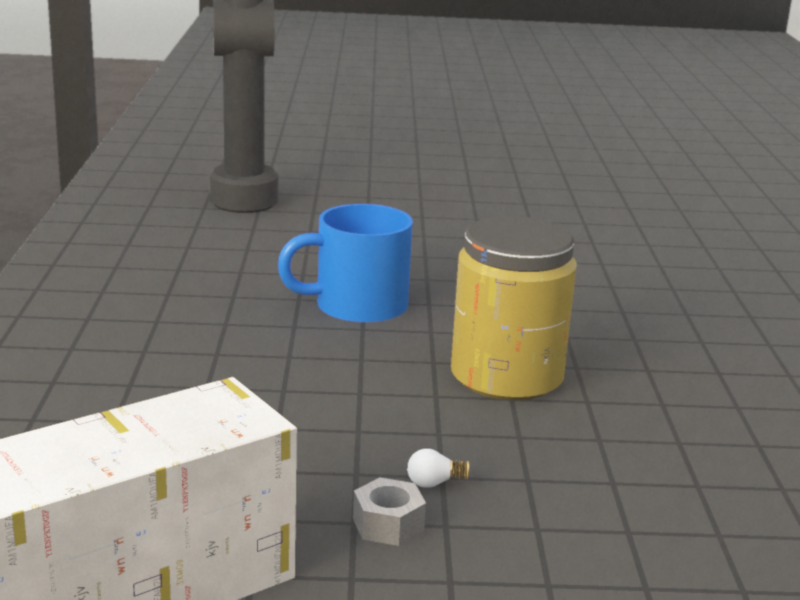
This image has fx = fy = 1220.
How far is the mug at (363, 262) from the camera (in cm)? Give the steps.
Real size ≈ 10.7 cm
Endpoints: (279, 258), (409, 265)
Size in the image = √((409 − 279)² + (265 − 258)²) = 130 px
Distance = focal length × real size ÷ size in the image = 1220 × 10.7 ÷ 130 = 100.4 cm
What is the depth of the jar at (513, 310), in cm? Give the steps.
Real size ≈ 13.6 cm
Endpoints: (507, 399), (520, 217)
Size in the image = √((520 − 507)² + (399 − 217)²) = 182 px
Distance = focal length × real size ÷ size in the image = 1220 × 13.6 ÷ 182 = 91.2 cm
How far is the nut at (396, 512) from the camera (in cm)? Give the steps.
Real size ≈ 4.2 cm
Endpoints: (353, 509), (424, 514)
Size in the image = √((424 − 353)² + (514 − 509)²) = 71 px
Distance = focal length × real size ÷ size in the image = 1220 × 4.2 ÷ 71 = 72.2 cm
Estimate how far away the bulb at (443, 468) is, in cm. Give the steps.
Real size ≈ 3.8 cm
Endpoints: (408, 468), (468, 468)
Size in the image = 468 − 408 = 60 px
Distance = focal length × real size ÷ size in the image = 1220 × 3.8 ÷ 60 = 77.3 cm
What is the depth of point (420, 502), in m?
0.729
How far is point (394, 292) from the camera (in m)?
1.013
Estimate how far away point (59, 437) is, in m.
0.629
